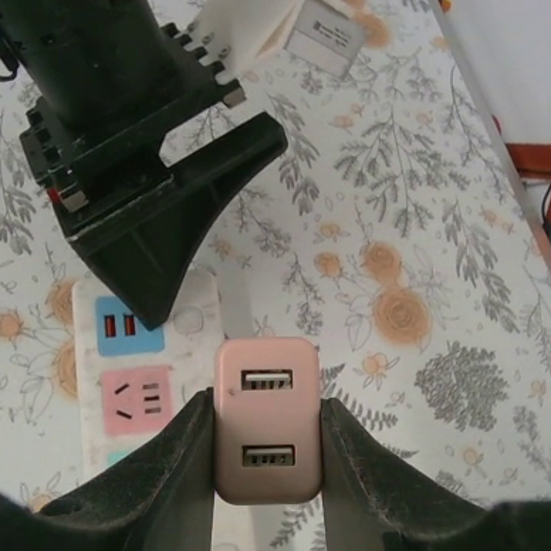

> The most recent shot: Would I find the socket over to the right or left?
left
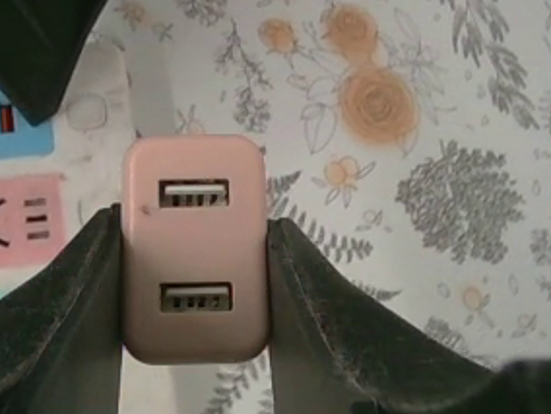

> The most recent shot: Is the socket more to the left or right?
left
